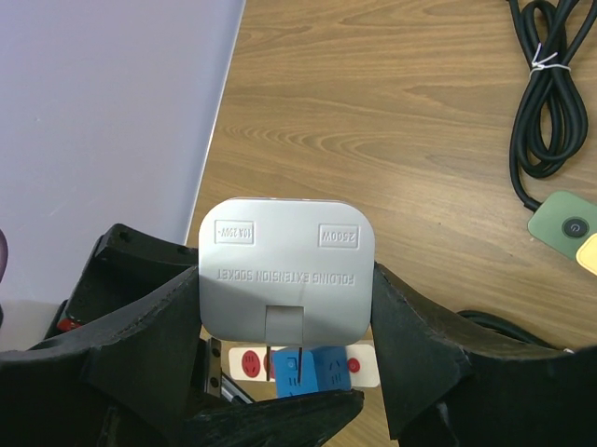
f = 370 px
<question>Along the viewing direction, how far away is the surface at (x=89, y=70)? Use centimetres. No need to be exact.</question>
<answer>55 centimetres.</answer>
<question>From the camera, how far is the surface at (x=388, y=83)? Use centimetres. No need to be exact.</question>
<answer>44 centimetres.</answer>
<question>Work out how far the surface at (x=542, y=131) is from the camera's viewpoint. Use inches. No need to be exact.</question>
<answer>13 inches.</answer>
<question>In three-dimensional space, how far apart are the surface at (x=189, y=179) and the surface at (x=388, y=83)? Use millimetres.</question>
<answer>430 millimetres.</answer>
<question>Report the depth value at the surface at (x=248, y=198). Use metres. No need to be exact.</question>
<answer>0.13 metres.</answer>
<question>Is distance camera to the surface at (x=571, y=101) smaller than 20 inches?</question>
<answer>Yep.</answer>
